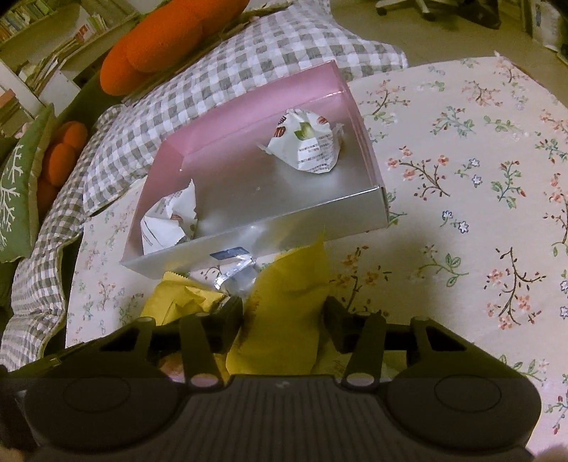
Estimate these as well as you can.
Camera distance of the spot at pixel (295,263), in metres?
Depth: 0.126 m.
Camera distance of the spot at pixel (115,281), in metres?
Depth: 0.302 m.
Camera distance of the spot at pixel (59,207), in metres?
Depth: 0.424 m.
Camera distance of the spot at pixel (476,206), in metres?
Depth: 0.155 m.
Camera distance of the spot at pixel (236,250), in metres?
Depth: 0.204 m.
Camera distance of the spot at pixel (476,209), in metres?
Depth: 0.154 m.
